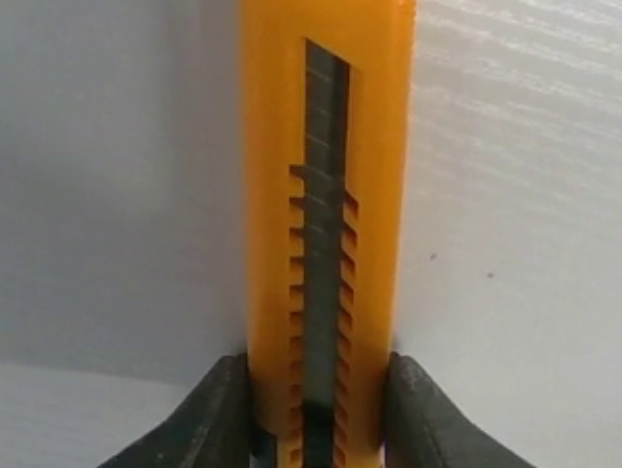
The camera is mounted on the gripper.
Prompt: Depth of point <387, 211> from the viewer?
Response: 0.126m.

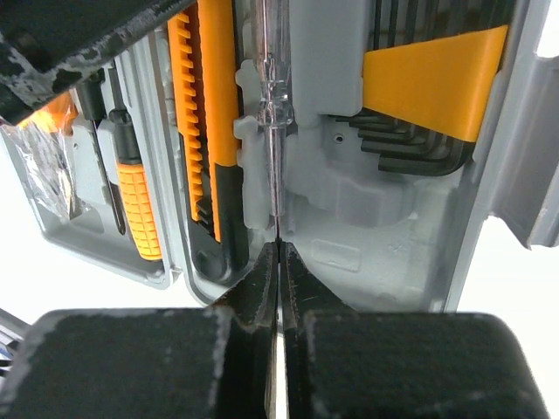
Prompt: Depth of point <203, 187> from the viewer?
Response: 0.159m.

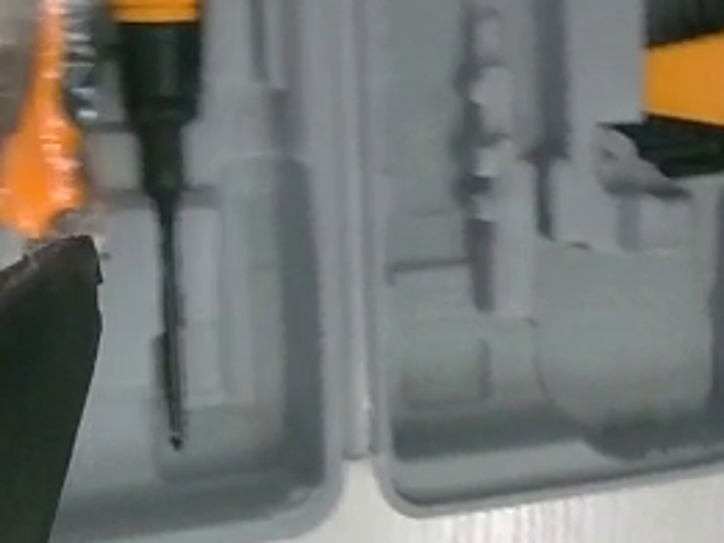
Prompt: Depth of point <459, 42> from the viewer?
Response: 0.275m.

